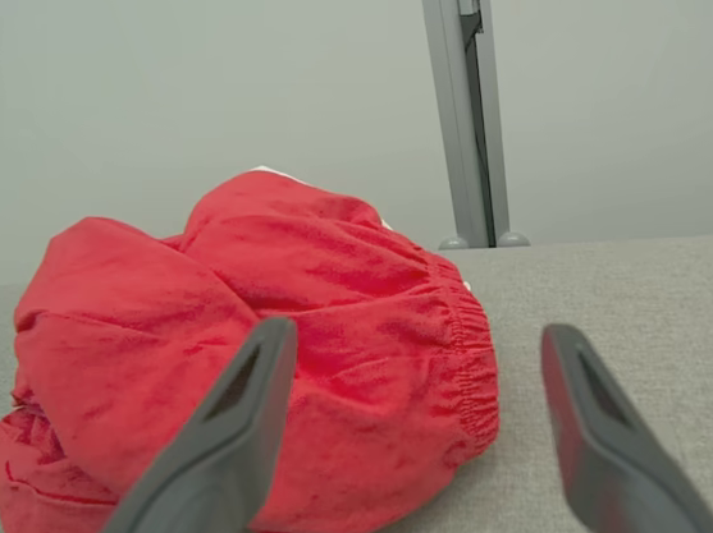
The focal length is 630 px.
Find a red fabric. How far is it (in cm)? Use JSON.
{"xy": [141, 307], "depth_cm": 21.0}
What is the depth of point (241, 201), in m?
0.263
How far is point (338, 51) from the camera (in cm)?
65.4
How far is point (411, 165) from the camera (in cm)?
70.4
